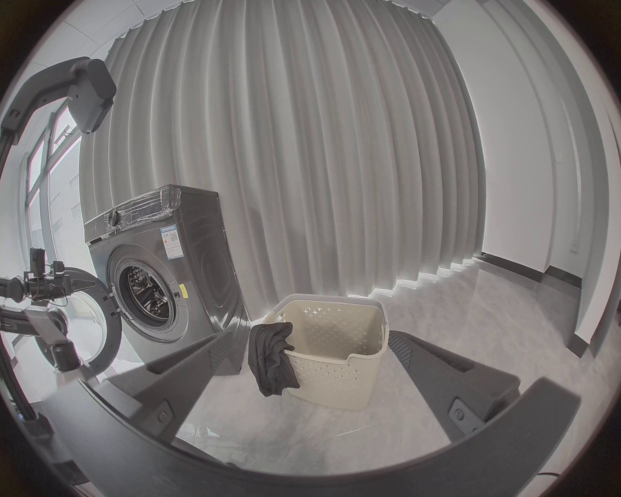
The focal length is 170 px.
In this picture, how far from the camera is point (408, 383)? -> 499 mm
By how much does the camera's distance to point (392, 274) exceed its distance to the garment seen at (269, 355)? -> 711 mm
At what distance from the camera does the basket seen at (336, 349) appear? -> 672 mm
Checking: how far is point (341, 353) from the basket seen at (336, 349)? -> 31 mm
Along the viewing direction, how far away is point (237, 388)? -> 567 mm
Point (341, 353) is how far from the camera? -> 667 mm
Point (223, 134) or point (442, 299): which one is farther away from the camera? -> Point (442, 299)
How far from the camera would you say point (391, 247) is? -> 1059 mm
